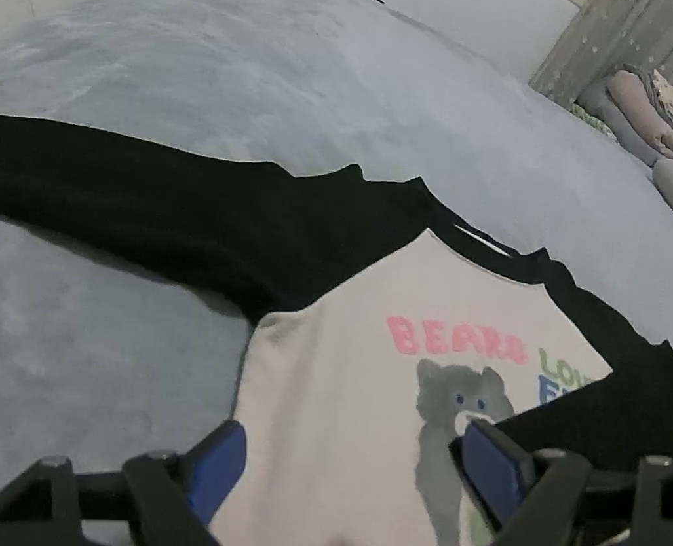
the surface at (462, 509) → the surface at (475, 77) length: 1.023 m
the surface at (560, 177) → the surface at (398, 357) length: 0.611 m
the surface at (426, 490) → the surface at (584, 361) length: 0.220 m
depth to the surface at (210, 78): 0.435 m
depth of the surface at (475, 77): 1.029 m
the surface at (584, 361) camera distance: 0.362 m
